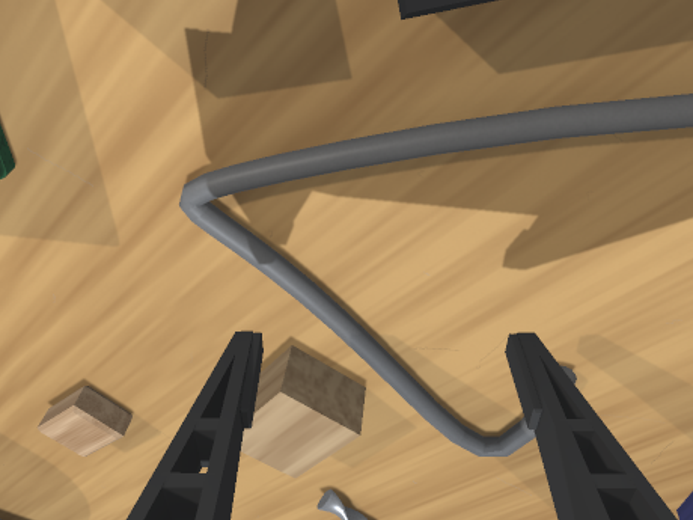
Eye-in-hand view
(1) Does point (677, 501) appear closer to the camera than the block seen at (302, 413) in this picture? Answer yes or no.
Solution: no
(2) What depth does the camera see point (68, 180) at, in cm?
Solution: roughly 15.7 cm
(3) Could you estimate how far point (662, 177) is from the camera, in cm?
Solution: roughly 13.6 cm
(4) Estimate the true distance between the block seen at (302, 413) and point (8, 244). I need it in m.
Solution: roughly 0.100 m
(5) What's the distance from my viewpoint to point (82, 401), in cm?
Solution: roughly 21.1 cm
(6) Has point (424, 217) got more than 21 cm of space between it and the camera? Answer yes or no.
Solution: no
